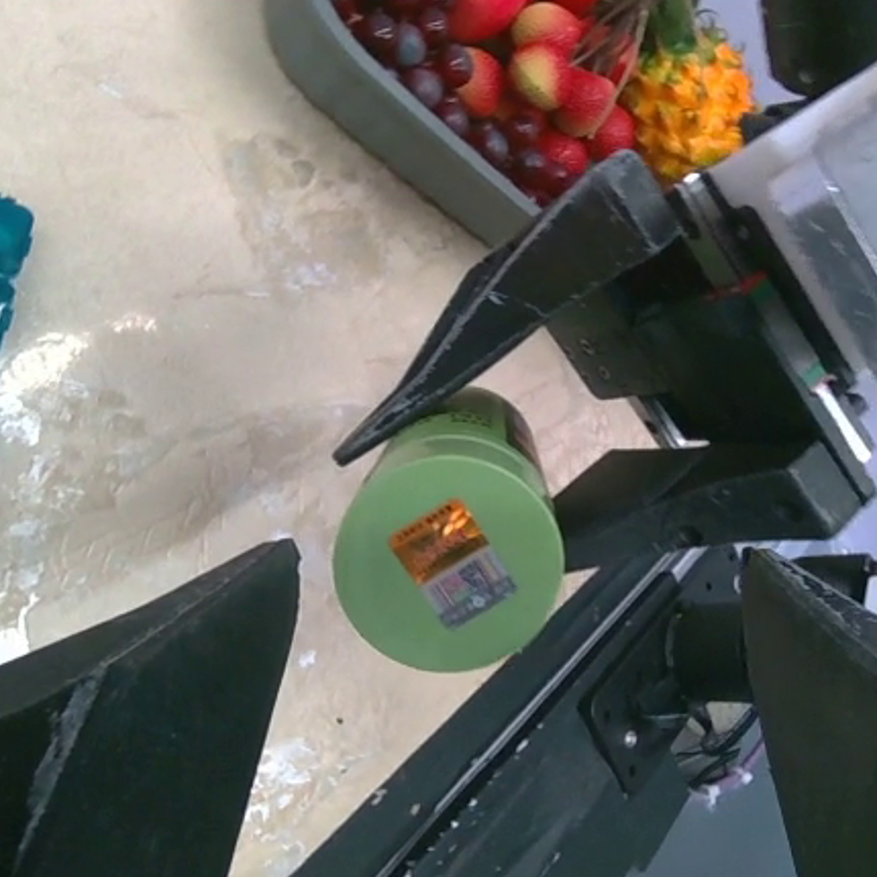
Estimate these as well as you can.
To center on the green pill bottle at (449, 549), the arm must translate left.
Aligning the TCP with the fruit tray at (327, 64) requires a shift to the left.
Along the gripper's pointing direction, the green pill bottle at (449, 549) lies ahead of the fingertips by 1.5cm.
